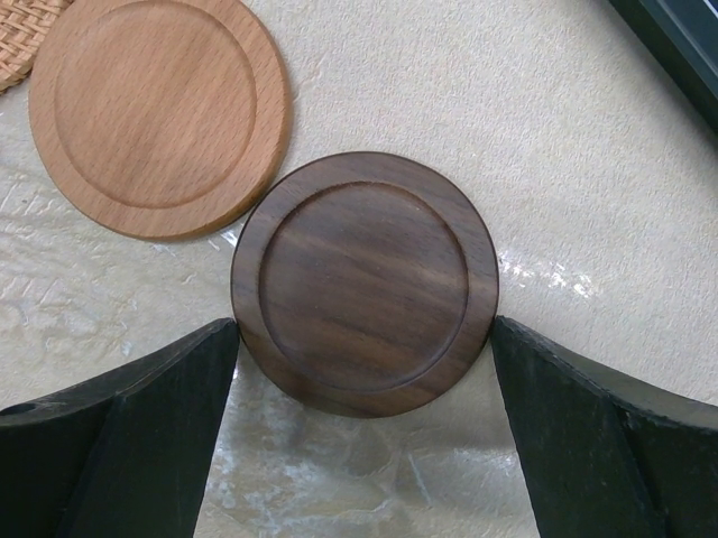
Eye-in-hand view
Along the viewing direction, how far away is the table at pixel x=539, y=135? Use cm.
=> 14.9
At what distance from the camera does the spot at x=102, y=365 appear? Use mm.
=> 158
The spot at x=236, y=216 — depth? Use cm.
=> 15.1
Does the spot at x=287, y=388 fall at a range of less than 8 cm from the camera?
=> Nope
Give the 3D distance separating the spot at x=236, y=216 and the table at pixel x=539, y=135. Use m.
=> 0.107
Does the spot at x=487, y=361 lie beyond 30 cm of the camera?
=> Nope
